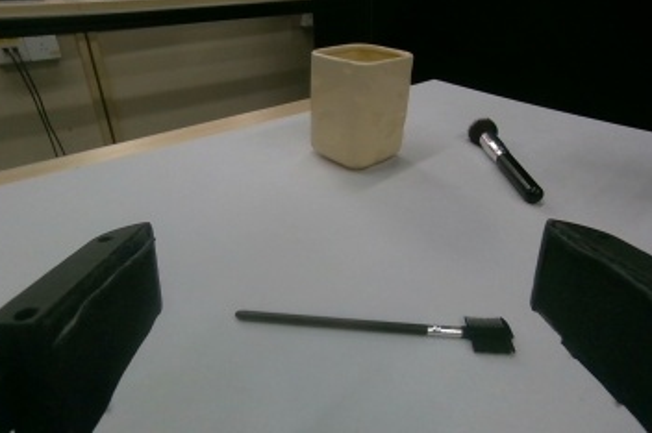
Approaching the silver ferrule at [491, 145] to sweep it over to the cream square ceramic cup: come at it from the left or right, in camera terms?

right

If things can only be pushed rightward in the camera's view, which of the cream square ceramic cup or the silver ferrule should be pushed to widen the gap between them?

the silver ferrule

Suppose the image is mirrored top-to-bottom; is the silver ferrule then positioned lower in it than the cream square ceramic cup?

no

